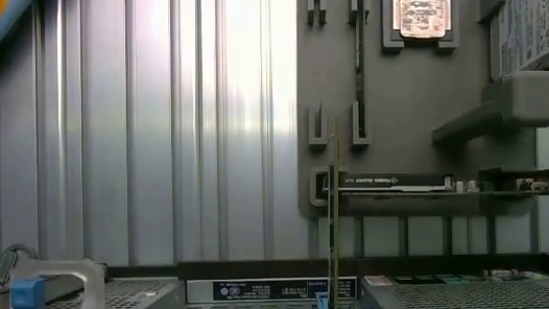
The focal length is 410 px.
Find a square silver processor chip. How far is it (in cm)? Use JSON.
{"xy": [423, 5], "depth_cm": 34.4}
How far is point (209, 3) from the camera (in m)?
0.361
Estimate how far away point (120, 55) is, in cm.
35.9
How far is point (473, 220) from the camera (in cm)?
36.6
